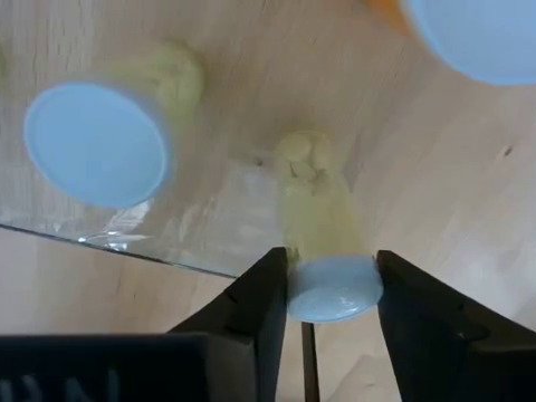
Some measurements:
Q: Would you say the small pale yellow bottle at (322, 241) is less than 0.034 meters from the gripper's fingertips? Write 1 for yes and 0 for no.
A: 1
